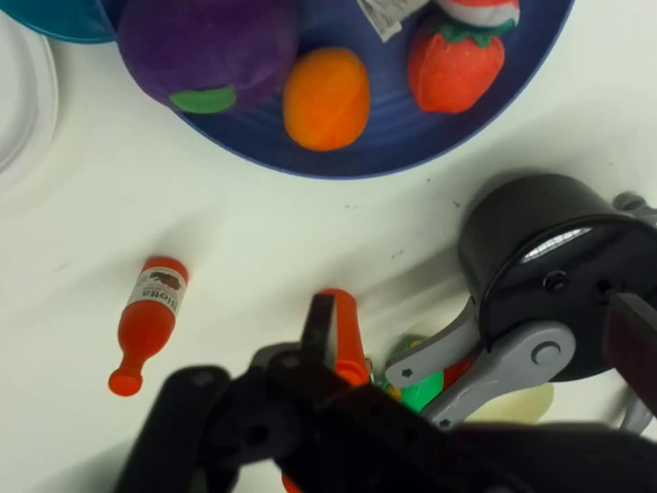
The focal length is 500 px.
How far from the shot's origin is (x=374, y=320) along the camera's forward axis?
405 millimetres

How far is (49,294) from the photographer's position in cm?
38.8

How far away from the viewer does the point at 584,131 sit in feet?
1.08

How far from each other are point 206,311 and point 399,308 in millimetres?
150

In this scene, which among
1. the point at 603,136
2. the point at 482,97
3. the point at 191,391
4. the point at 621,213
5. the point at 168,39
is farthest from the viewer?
the point at 603,136

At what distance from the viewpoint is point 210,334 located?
408 millimetres

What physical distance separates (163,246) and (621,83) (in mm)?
330

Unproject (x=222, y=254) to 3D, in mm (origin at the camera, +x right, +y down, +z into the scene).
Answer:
(-76, 6, 372)

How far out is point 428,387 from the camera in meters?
0.39

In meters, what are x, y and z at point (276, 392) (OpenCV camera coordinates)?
(-0.011, 0.032, 0.110)

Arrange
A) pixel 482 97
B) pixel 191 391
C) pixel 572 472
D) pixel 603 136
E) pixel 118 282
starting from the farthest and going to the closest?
1. pixel 118 282
2. pixel 603 136
3. pixel 482 97
4. pixel 191 391
5. pixel 572 472

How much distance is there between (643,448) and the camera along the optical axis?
8.3 cm

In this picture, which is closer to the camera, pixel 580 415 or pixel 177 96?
pixel 177 96

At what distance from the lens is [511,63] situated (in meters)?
0.28

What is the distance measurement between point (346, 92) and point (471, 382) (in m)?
0.19

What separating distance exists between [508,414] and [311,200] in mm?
243

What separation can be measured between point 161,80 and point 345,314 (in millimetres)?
198

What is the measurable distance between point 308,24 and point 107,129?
142mm

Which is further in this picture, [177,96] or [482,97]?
[482,97]

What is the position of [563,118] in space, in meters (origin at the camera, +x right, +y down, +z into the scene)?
(0.157, -0.086, 0.325)

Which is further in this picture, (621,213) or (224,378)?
(621,213)

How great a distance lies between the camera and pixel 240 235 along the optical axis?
0.36 m

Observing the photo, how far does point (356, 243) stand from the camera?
14.53 inches
